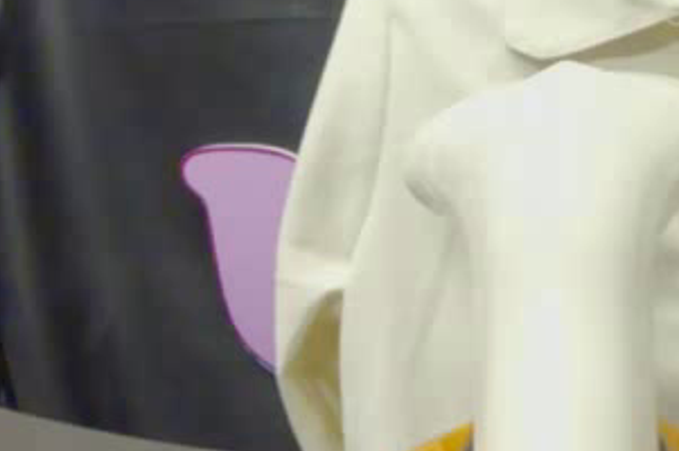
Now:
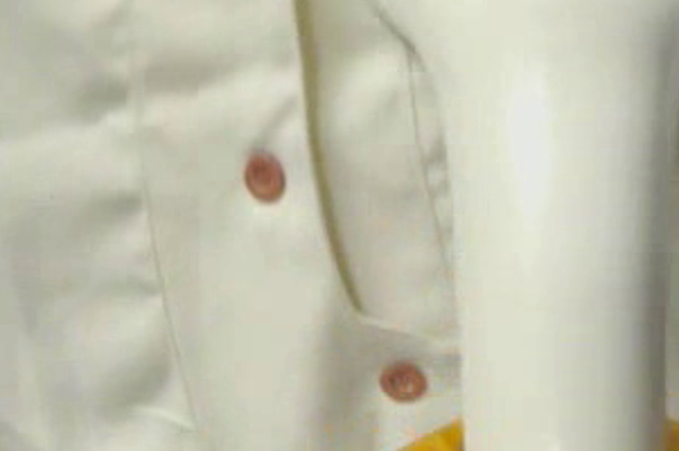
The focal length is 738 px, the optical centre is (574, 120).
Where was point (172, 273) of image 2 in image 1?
out of view
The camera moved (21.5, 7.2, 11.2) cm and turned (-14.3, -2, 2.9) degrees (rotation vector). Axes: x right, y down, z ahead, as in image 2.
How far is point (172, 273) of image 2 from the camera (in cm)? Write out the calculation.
Match in image 1: out of view, so can't triangulate
Depth ≈ 20.5 cm
